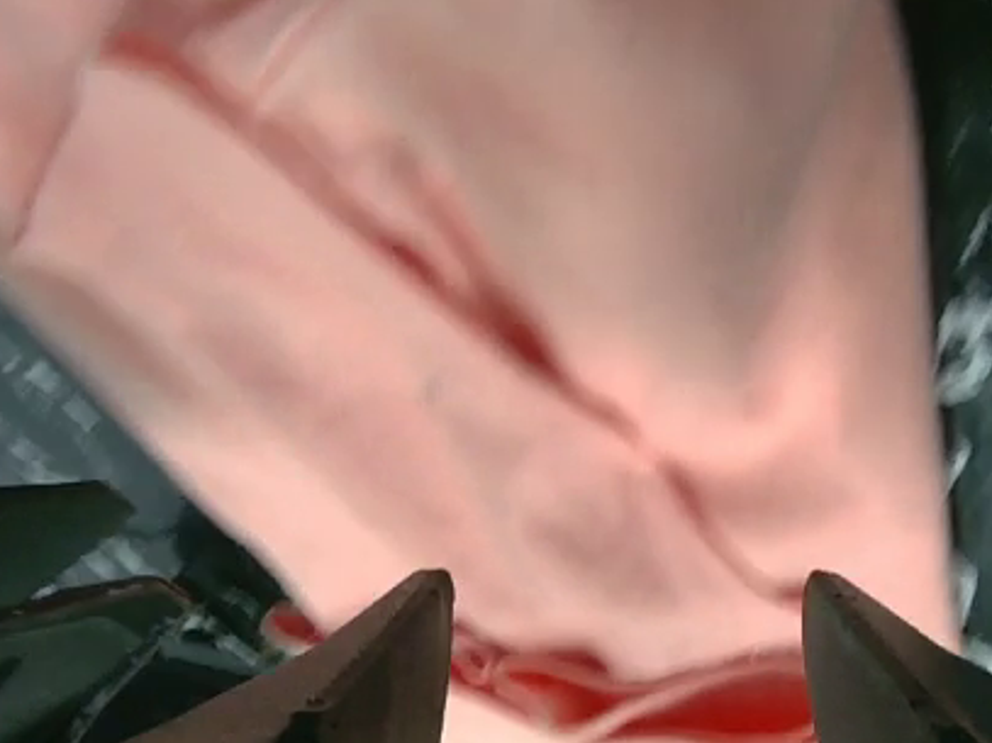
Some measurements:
**Give the lateral move that would center the gripper on the cloth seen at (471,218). (in cm) Positive means right.**
-2.5

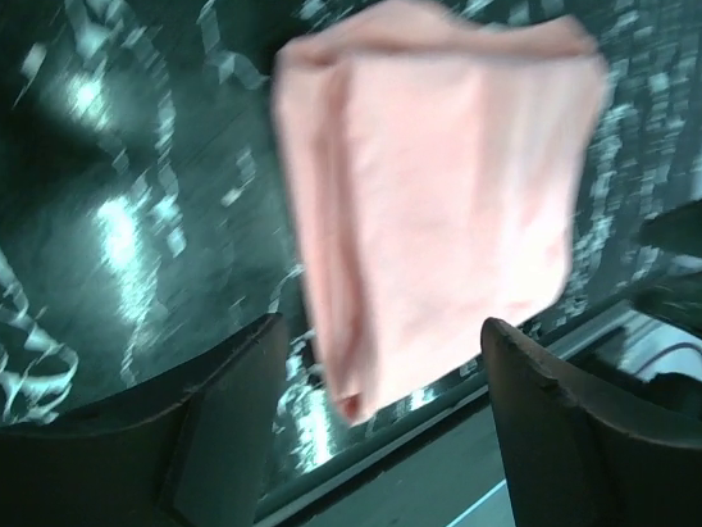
**Give the lateral move that would center the gripper on the cloth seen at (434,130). (in cm) Use signs: + is right.**
2.5

